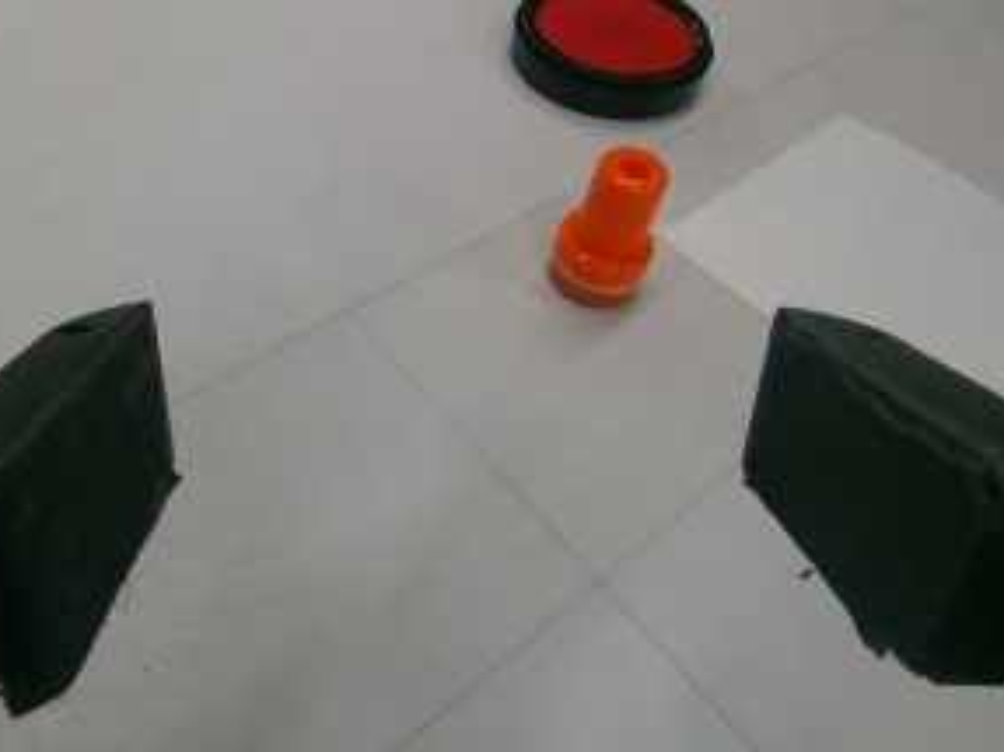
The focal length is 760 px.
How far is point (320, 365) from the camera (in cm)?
18.7
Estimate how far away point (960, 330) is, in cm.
21.1
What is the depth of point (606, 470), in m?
0.178
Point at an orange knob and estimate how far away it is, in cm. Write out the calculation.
Position in the image: (603, 253)
Edge pixels: (580, 303), (645, 152)
Span in the image = √((645 - 580)² + (303 - 152)²) = 164 px
Actual span ≈ 4.0 cm
Distance = focal length × actual span / span in the image = 760 × 4.0 / 164 = 18.5 cm
